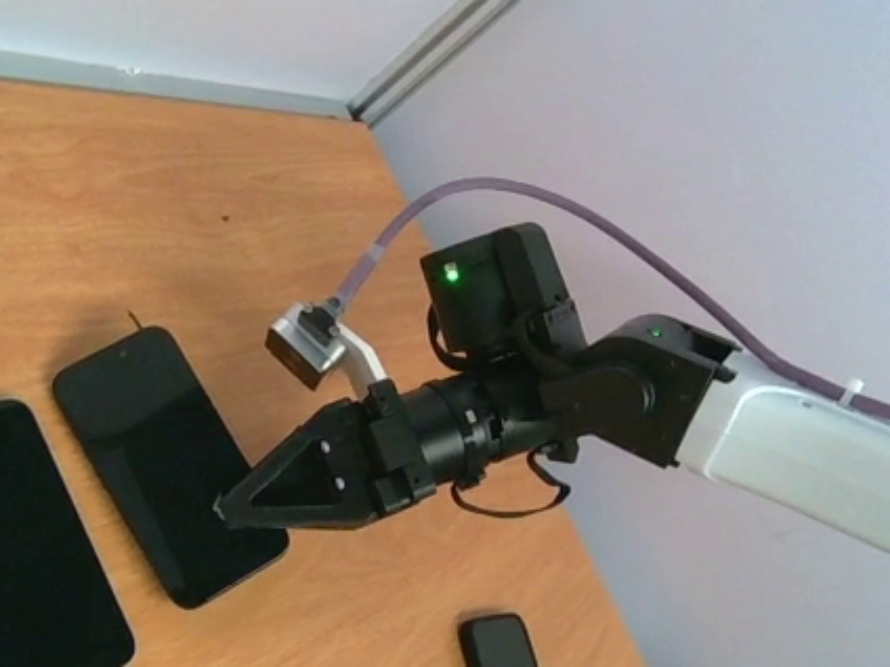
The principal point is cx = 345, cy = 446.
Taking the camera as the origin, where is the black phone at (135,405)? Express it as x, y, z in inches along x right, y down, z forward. (-4.7, -0.9, 18.2)
